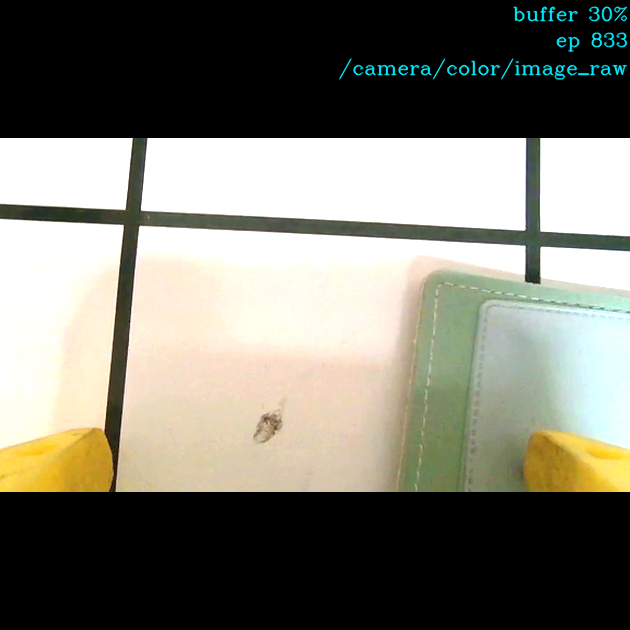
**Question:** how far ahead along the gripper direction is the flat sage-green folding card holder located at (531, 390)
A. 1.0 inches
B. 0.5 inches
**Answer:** B. 0.5 inches

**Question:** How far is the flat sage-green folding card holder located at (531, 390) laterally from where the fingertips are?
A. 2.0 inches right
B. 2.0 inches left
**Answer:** A. 2.0 inches right

